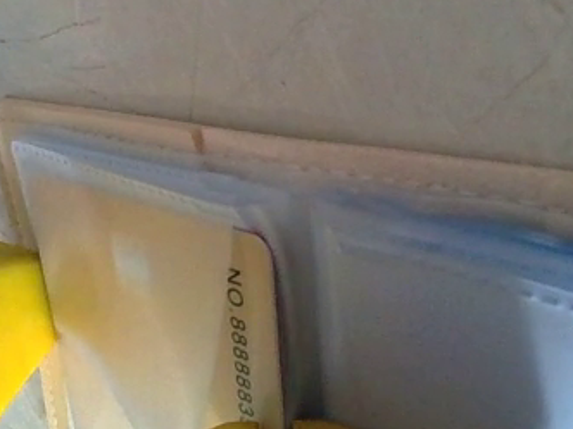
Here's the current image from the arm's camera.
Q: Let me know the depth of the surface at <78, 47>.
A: ~4.0 inches.
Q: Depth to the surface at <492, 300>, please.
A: ~2.7 inches.
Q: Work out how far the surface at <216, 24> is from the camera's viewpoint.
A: ~3.2 inches.
